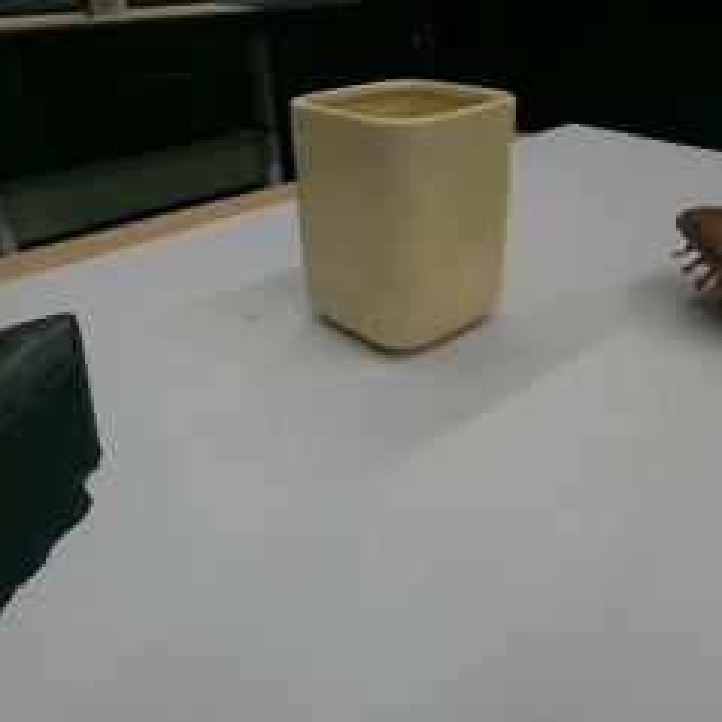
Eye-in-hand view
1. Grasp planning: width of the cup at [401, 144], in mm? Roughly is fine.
Roughly 95 mm
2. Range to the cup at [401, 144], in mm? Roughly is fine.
Roughly 258 mm
